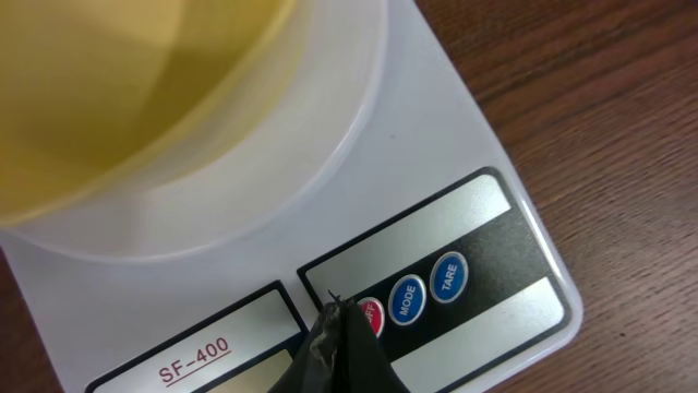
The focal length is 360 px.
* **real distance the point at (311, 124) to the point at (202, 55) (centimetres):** 3
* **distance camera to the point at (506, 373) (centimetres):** 11
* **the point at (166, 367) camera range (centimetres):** 11
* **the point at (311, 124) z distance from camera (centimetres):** 10
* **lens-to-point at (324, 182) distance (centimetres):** 10
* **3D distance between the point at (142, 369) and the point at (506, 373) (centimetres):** 11
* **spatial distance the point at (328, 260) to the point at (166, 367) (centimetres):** 6
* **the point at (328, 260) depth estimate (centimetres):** 11
